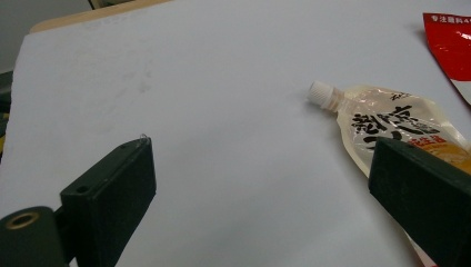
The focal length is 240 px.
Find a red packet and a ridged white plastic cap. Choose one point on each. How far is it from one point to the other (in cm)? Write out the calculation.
Red packet: at (447, 27), depth ≈ 26.6 cm
Ridged white plastic cap: at (321, 91), depth ≈ 19.6 cm
Gap across the image ≈ 18.4 cm
Depth gap = 26.6 − 19.6 = 7.0 cm
Distance = √(gap across the image² + depth gap²) = √(18.4² + 7.0²) = 19.7 cm
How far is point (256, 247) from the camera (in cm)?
14.3
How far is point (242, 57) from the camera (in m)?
0.264
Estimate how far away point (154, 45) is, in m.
0.285
